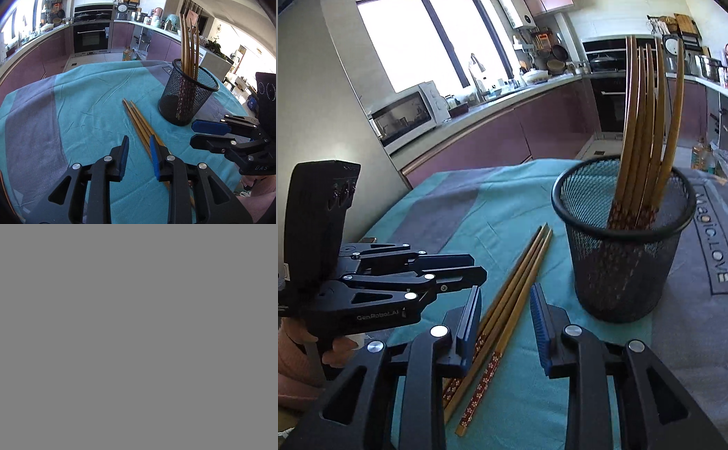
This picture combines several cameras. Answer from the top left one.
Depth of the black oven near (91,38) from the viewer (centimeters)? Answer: 163.7 centimeters
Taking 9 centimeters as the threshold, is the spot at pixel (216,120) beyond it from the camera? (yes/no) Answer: yes
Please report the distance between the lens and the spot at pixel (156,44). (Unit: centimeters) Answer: 109.4 centimeters
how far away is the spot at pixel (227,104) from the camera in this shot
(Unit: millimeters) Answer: 293 millimeters
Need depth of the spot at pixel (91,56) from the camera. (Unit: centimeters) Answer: 186.8 centimeters
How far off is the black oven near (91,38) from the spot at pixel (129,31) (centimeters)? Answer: 80.4 centimeters
